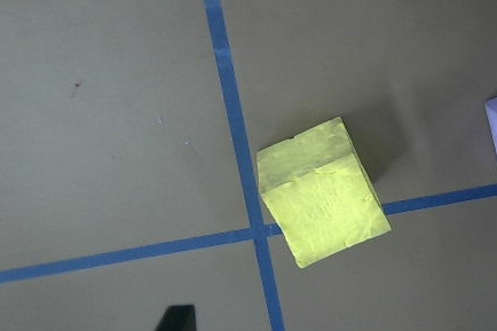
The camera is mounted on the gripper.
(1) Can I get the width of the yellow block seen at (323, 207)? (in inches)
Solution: I'd estimate 2.4 in.
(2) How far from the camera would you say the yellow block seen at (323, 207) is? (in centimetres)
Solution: About 31.1 cm from the camera.
